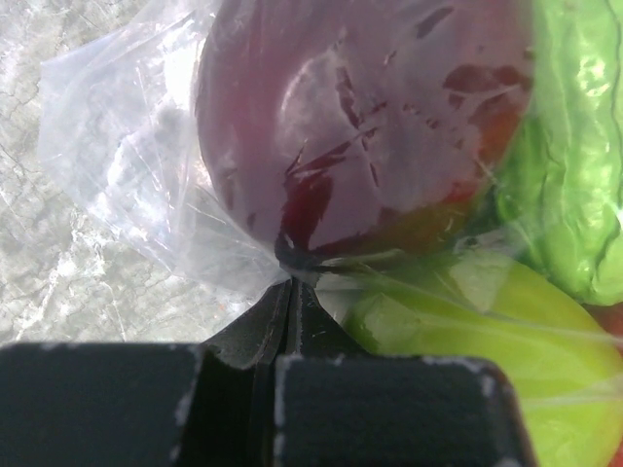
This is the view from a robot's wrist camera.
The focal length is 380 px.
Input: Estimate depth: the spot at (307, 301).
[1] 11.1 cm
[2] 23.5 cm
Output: 1
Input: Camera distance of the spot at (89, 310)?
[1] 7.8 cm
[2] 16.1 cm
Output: 2
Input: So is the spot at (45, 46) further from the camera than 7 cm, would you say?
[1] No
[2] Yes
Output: 2
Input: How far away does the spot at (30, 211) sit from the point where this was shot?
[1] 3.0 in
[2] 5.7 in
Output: 2
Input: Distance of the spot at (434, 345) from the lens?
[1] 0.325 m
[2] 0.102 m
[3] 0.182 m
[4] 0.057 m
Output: 2
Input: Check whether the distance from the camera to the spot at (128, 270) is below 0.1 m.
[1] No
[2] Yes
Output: 1
